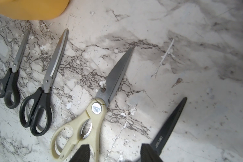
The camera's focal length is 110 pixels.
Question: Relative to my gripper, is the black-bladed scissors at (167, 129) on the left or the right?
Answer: Right

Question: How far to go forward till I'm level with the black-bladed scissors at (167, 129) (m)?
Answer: 0.032 m

